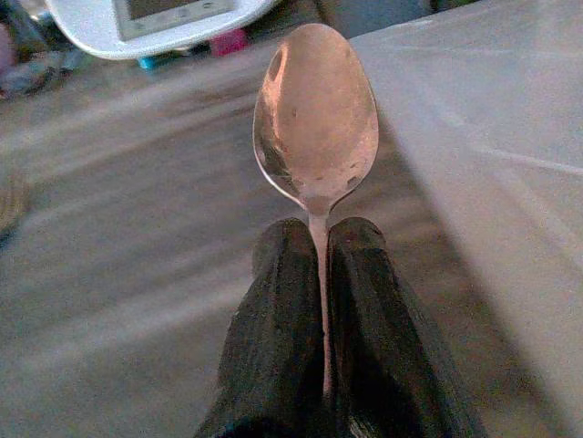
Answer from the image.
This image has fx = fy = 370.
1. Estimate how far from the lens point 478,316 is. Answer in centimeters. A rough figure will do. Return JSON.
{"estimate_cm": 11}
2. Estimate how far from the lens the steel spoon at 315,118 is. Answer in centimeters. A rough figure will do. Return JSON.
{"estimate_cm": 12}
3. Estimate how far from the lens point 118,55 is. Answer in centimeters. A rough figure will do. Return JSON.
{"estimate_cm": 38}
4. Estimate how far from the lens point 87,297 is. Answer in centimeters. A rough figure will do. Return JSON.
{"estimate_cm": 15}
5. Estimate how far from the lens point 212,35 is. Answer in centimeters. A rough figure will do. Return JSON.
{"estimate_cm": 36}
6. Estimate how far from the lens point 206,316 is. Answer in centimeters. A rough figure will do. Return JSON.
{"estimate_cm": 13}
